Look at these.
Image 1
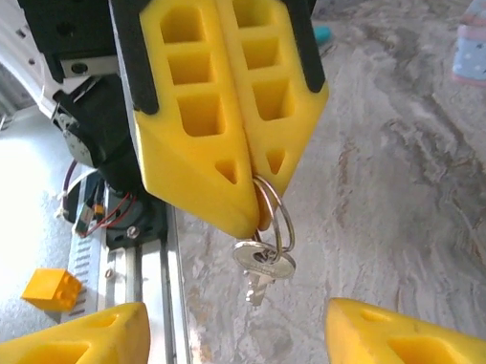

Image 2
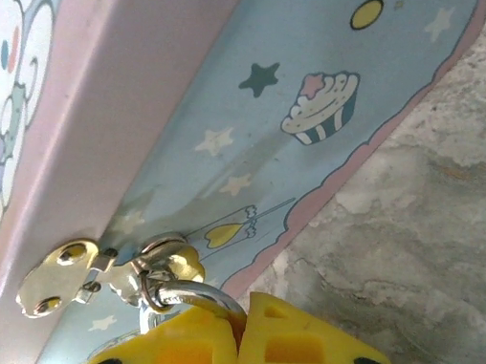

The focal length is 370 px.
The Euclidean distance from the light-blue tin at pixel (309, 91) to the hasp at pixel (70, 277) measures 2.1 inches.
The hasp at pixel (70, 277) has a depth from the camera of 2.6 inches.
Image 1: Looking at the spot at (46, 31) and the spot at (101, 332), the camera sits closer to the spot at (101, 332).
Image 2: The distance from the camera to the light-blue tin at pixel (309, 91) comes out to 2.5 inches.
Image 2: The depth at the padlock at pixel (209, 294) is 3.1 inches.
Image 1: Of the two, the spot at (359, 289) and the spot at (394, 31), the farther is the spot at (394, 31).
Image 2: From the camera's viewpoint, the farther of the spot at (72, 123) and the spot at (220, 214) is the spot at (220, 214).
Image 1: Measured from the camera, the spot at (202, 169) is 3.4 inches away.
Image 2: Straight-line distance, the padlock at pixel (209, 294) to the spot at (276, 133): 1.4 inches.
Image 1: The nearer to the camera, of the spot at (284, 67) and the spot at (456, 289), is the spot at (284, 67).
